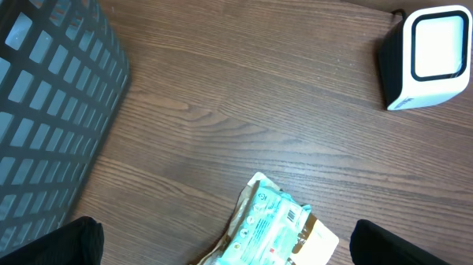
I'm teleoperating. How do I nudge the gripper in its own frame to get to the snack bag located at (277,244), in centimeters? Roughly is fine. 7 to the right, then 19 down, then 17 forward
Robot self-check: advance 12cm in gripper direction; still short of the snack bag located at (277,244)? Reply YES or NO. YES
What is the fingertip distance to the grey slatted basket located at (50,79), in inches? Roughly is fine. 9
